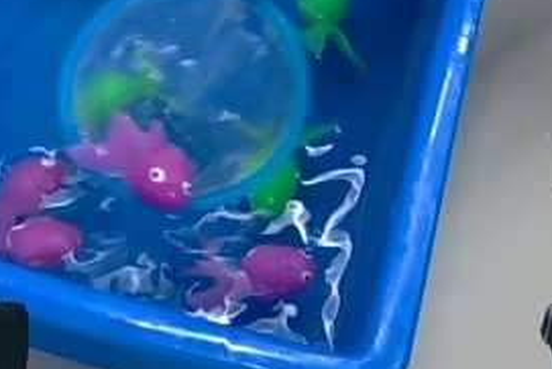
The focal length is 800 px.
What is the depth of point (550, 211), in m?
0.266
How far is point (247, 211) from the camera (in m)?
0.230
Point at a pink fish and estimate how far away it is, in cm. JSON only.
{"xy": [276, 270], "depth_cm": 22.0}
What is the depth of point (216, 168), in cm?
22.8
